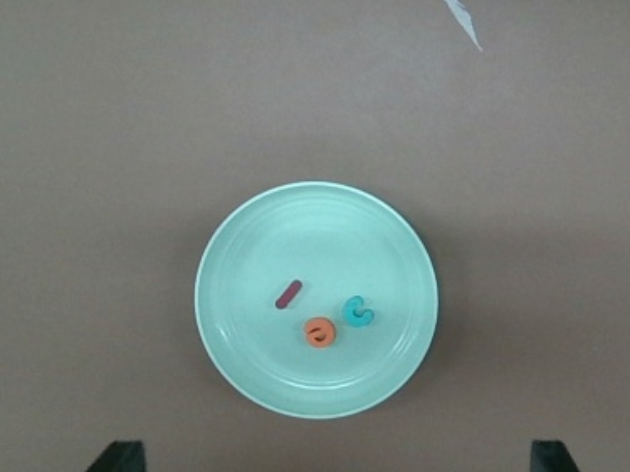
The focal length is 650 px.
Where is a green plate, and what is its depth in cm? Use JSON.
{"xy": [330, 236], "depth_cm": 54.2}
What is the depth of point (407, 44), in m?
0.532
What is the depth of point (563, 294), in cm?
55.3
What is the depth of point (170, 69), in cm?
53.5
